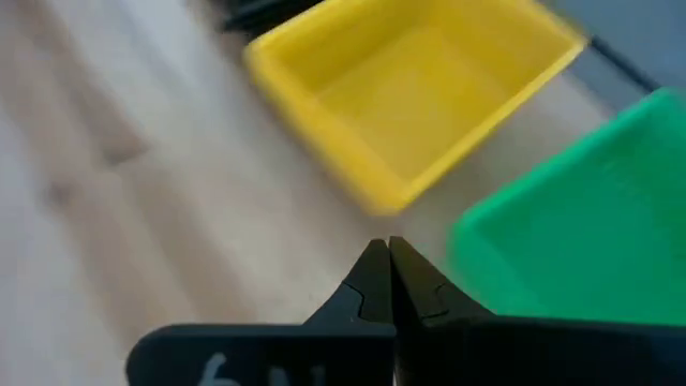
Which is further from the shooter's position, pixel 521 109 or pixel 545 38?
pixel 521 109

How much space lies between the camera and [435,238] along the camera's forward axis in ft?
0.879

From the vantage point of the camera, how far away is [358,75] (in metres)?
0.246

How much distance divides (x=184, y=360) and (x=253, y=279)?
8.80 inches

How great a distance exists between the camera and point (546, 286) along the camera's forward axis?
0.201 m

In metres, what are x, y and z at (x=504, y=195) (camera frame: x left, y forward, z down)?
(-0.070, 0.155, 0.000)

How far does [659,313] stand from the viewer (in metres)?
0.194

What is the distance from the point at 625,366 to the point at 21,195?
14.02 inches

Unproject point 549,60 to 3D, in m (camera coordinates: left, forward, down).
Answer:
(-0.121, 0.207, -0.081)

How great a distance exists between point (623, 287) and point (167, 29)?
419 mm

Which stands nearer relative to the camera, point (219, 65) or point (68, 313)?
point (68, 313)

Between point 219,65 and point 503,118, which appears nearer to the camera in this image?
point 503,118

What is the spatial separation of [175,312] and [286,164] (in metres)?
0.135

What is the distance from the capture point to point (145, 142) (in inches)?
11.13

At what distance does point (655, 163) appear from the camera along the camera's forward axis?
0.195m

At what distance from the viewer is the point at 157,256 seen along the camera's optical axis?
0.249 m

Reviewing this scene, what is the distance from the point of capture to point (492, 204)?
153mm

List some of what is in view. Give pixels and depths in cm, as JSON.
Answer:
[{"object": "yellow basket", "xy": [413, 90], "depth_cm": 24.9}, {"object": "green basket", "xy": [584, 216], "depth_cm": 21.2}]
